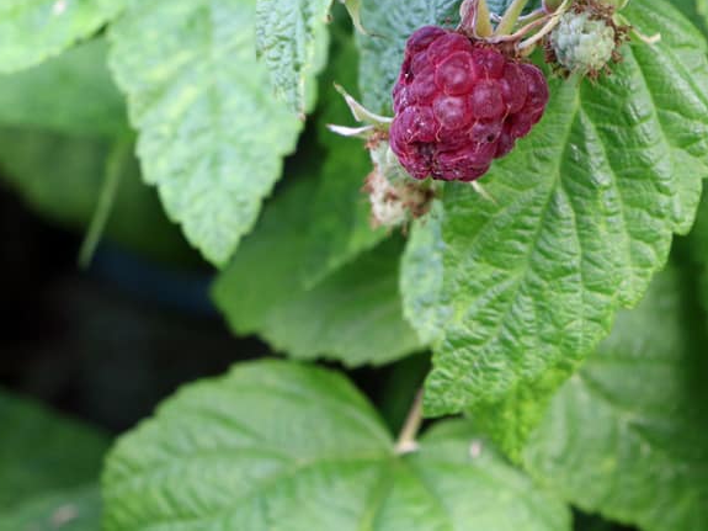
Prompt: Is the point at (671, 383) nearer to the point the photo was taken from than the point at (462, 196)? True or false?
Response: false

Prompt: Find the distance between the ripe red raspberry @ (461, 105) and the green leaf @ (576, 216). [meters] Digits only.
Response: 0.033

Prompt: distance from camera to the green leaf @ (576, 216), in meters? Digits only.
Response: 0.222

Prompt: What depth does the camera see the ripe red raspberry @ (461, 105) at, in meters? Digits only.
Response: 0.196

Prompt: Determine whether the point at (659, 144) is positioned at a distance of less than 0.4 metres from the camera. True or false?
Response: true

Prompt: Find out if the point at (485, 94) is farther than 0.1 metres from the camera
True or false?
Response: true

